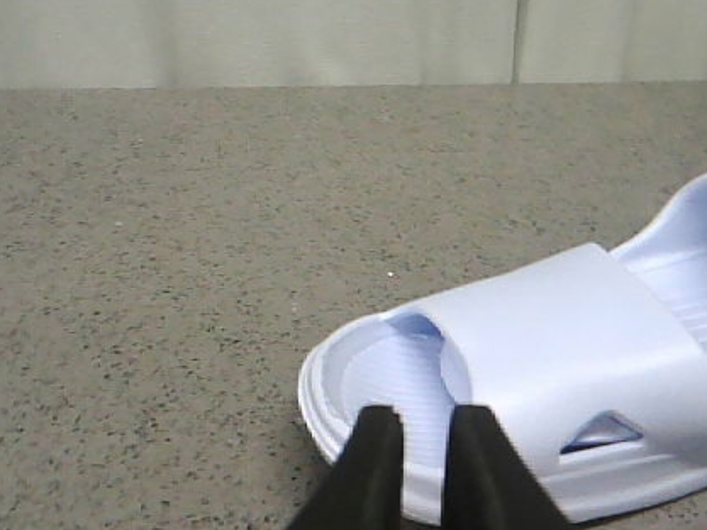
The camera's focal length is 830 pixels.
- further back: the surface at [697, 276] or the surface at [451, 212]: the surface at [451, 212]
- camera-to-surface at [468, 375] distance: 26.2 cm
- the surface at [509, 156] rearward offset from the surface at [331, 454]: 26.5 cm
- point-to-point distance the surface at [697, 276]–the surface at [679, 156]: 22.8 cm
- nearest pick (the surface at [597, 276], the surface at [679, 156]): the surface at [597, 276]
